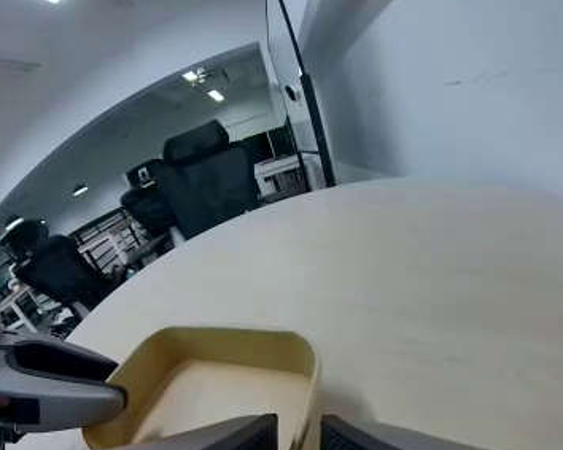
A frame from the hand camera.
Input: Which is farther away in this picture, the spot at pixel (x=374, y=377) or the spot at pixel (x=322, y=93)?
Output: spot at pixel (x=322, y=93)
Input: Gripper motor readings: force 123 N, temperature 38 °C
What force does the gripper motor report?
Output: The gripper motor reports a force of 123 N.
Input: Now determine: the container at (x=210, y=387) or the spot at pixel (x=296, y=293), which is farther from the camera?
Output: spot at pixel (x=296, y=293)
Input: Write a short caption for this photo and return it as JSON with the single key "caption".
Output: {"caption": "A yellowish tray on a pale table in an office, seen from beside a gripper"}
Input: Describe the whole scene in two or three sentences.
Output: A yellowish open tray sits on a pale tabletop, with parts of a gripper showing along the bottom and left edges. Behind the table are dark office chairs and desks in a room with bright ceiling lights. A plain, light-coloured wall rises on the right.
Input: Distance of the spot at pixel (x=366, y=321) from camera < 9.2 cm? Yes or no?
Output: No
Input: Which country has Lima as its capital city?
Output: Lima is the capital city of Peru.
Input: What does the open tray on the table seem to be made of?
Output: It seems to be made of plastic.
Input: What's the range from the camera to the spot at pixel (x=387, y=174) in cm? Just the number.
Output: 117.4
